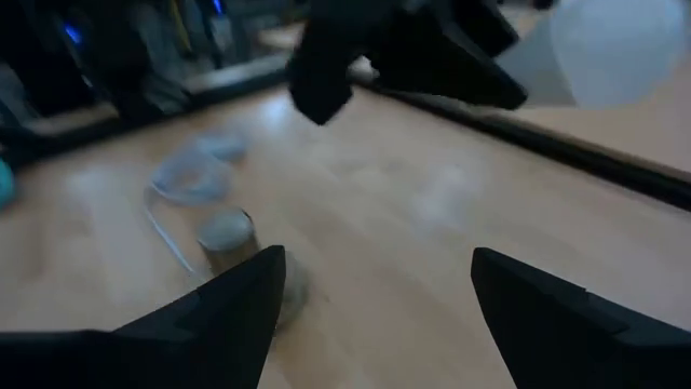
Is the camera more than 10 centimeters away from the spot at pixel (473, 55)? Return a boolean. True
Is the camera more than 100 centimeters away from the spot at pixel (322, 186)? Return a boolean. False
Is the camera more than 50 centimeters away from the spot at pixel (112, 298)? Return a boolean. False
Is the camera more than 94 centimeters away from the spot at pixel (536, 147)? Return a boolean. False
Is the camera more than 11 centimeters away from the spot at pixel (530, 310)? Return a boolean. False
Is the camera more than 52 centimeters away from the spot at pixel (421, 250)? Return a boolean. False
